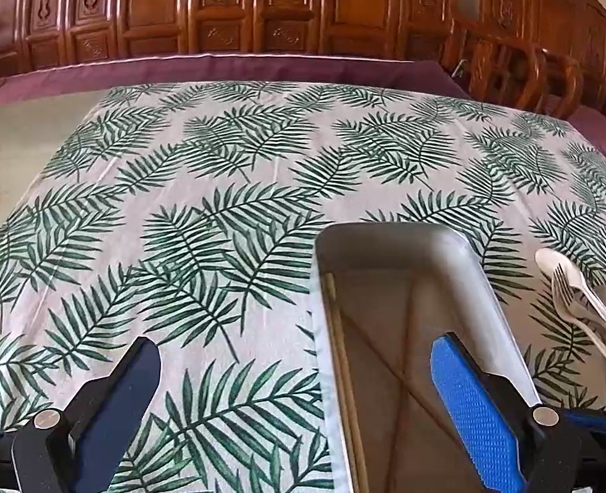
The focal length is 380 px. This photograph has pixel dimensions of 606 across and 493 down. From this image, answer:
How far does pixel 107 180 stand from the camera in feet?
1.285

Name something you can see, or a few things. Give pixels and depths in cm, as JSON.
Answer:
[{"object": "tray", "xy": [390, 237], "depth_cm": 29.1}]

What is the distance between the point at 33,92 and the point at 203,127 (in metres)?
0.875

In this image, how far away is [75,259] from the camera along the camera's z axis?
0.305 m

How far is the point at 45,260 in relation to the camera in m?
0.299

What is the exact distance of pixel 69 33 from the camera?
1.041m

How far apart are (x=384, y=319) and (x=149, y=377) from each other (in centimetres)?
20.9

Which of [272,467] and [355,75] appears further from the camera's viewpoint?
[355,75]

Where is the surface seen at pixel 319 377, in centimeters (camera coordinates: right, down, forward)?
(1.2, 8.9, 24.7)

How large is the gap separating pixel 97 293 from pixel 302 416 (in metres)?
0.190

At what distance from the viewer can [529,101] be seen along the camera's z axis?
0.740 meters

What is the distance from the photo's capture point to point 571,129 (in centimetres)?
65.6

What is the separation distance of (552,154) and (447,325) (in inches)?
18.27

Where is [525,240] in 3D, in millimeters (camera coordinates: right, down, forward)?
(244, -5, 366)

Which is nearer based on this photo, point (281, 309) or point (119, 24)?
point (281, 309)

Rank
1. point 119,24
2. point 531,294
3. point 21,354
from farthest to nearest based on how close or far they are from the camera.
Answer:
point 119,24
point 531,294
point 21,354

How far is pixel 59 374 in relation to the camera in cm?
22.3

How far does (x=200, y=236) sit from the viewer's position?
0.334 meters
